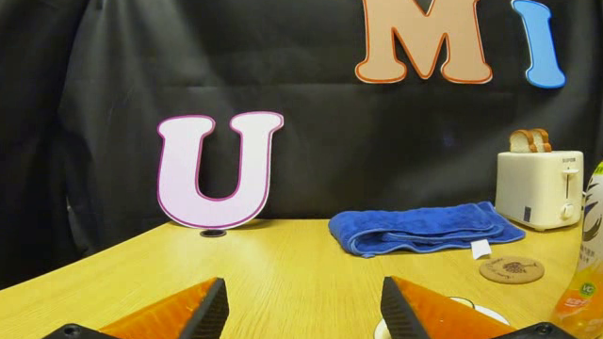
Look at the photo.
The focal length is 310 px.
1. 20 centimeters: is the spot at pixel (236, 277) farther than that from the camera? (Y/N)
Y.
2. Which one is farther, camera-wise: the spot at pixel (478, 331) or the spot at pixel (231, 17)? Tell me briefly.
The spot at pixel (231, 17), it's more distant.
3. Determine whether the spot at pixel (264, 267) is positioned farther from the camera than the spot at pixel (201, 226). (Y/N)
N.
4. Camera distance of the spot at pixel (68, 259)? Tell me briefly.
About 59.7 centimeters.
